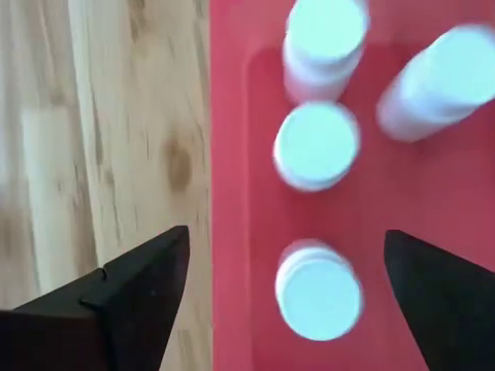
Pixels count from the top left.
- how much do we shift the wrist sideways to center the fingers on the wide white cap at pixel (327, 22)
I need it in cm.
= right: 1.9
- How far ahead, along the approach direction, is the wide white cap at pixel (327, 22) from the gripper fingers? I need it in cm.
= 6.9
- Say whether I should move up or down, in my camera's view, to point at the wide white cap at pixel (327, 22).
= up
